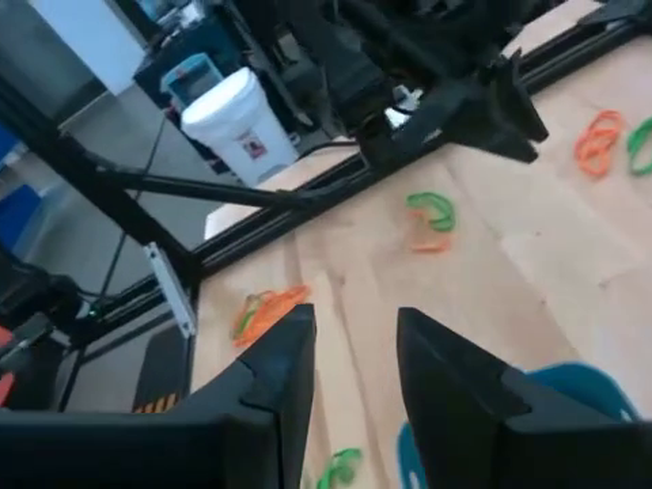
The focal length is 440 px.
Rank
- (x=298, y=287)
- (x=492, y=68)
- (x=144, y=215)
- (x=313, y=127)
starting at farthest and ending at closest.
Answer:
(x=313, y=127) > (x=144, y=215) > (x=298, y=287) > (x=492, y=68)

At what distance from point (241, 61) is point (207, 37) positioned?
221 mm

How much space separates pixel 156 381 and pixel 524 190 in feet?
6.186

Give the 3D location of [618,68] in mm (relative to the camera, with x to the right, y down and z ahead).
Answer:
(368, -221, 557)

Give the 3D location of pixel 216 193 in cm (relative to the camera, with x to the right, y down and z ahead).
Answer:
(-15.7, -7.3, 62.6)

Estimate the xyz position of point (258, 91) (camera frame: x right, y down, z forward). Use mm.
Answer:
(-355, -804, 2311)

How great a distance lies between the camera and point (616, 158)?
1.543ft

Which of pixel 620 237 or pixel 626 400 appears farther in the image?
pixel 620 237

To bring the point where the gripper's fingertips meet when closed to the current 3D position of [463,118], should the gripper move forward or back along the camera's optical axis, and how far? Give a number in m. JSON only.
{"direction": "forward", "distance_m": 0.225}

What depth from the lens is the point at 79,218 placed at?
3.806 meters

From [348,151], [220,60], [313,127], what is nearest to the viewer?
[348,151]

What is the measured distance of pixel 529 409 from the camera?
6.1 centimetres

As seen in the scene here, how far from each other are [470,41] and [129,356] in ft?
7.533

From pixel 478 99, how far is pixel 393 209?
0.288 m

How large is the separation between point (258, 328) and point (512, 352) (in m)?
0.310

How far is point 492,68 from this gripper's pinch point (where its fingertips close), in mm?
296

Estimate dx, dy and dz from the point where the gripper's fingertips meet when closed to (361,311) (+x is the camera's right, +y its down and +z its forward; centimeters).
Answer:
(3.3, 5.9, 40.0)

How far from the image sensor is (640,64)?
54.3 centimetres

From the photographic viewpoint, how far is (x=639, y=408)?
0.319 meters

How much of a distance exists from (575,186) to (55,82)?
5.336 m

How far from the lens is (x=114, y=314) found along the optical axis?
763 millimetres

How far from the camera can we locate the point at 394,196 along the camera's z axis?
2.019 ft

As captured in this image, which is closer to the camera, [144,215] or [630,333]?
[630,333]

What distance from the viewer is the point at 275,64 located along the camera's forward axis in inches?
103.62

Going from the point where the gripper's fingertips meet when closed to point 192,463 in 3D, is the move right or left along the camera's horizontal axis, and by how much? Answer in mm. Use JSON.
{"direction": "left", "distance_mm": 19}

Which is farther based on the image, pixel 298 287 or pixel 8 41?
pixel 8 41

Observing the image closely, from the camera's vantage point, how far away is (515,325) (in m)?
0.406
